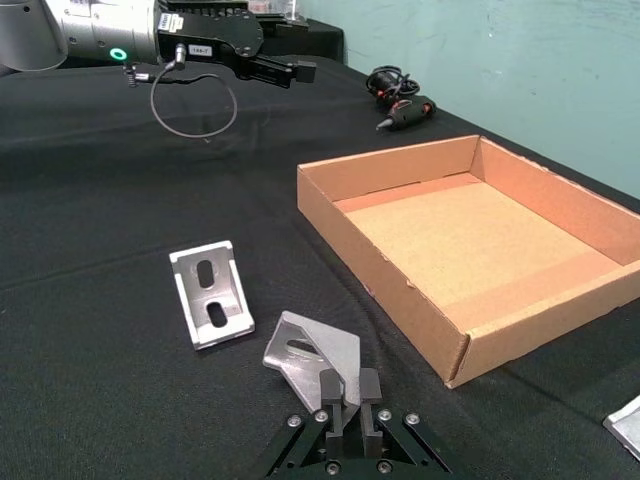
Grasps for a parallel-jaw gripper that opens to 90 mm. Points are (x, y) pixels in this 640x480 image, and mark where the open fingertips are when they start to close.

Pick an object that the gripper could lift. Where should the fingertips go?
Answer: [[162, 307], [256, 285]]

